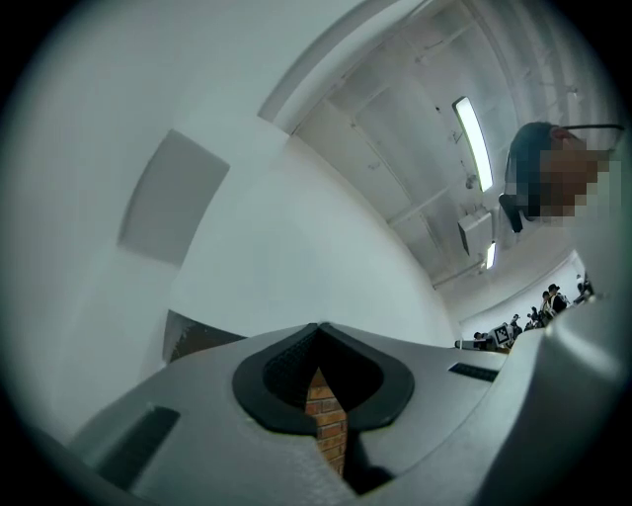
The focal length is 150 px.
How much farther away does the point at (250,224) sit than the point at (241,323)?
The front-to-back separation from the point at (241,323) back to the point at (250,224) is 15 centimetres.

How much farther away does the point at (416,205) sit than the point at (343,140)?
The front-to-back separation from the point at (343,140) back to the point at (416,205) is 41 centimetres.

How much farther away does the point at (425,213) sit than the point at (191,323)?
The front-to-back separation from the point at (191,323) back to the point at (425,213) is 170 centimetres.

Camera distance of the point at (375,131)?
The point at (375,131) has a depth from the camera of 139 centimetres.

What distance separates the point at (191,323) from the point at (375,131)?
Measured in 3D, the distance from the point at (191,323) to the point at (375,131) is 217 centimetres.

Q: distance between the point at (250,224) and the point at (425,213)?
From the point at (250,224) to the point at (425,213) it is 256 centimetres.

